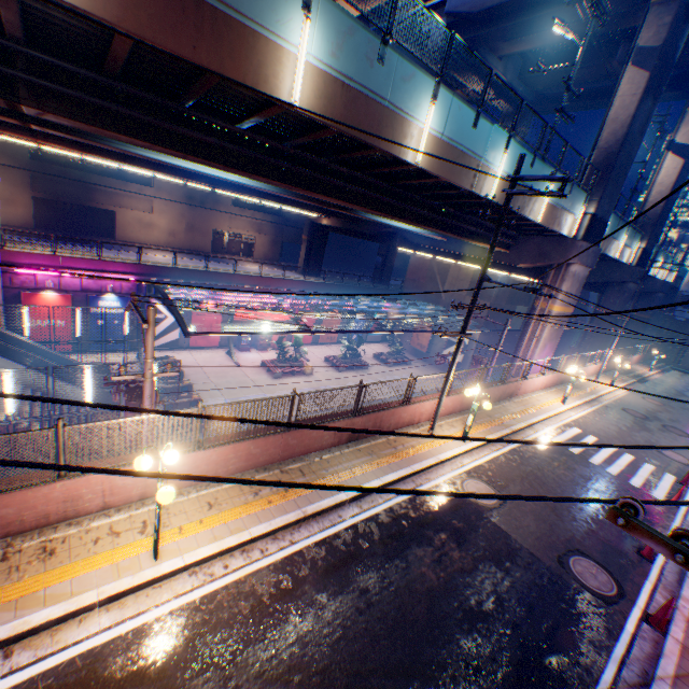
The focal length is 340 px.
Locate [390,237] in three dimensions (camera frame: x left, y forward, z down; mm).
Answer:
(-4624, 34812, -10825)

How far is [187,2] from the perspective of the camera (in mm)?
6938

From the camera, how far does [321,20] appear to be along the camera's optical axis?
8.50 m

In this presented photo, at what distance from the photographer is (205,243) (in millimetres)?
47906

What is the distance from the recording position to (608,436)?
17609 mm

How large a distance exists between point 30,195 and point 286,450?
146ft

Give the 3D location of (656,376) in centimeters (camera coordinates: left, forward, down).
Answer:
(-3152, 3484, 321)

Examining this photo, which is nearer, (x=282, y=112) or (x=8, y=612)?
(x=8, y=612)

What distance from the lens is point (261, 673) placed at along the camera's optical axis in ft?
18.0

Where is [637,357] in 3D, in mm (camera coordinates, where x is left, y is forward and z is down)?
(-31987, 37562, 1467)

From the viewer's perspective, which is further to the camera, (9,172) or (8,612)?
(9,172)

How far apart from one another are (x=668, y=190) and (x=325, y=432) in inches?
1423

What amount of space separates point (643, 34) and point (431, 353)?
29917mm

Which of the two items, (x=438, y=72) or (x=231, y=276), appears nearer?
(x=438, y=72)

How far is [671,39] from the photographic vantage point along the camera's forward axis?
1856 centimetres

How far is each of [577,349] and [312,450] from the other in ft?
103

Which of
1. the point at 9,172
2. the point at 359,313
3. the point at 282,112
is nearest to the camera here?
the point at 282,112

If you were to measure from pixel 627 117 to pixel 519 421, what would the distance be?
60.6ft

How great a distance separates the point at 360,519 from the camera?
29.3 ft

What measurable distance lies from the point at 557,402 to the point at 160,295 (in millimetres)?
24623

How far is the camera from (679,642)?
24.1 ft

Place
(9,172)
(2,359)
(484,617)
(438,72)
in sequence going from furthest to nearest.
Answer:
(9,172) → (2,359) → (438,72) → (484,617)

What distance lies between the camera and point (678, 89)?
28.4 meters
